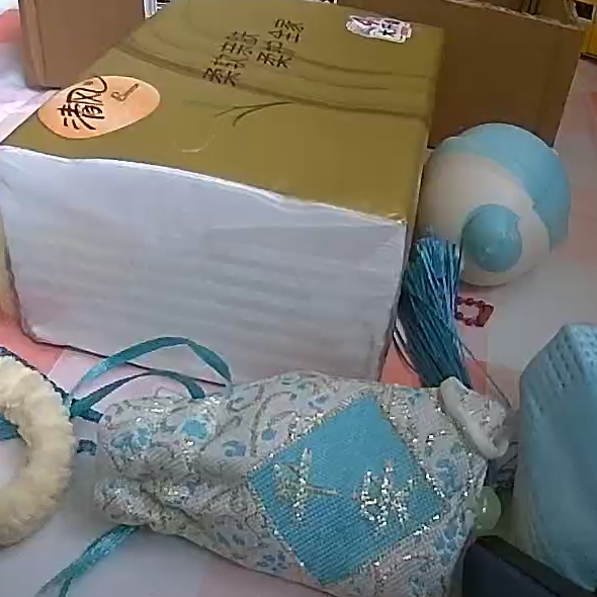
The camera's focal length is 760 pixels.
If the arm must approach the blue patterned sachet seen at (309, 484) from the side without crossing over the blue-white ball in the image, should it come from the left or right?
left

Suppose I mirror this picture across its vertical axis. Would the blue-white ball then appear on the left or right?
left

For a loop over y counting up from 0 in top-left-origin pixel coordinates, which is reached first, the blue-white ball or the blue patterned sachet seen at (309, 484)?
the blue-white ball

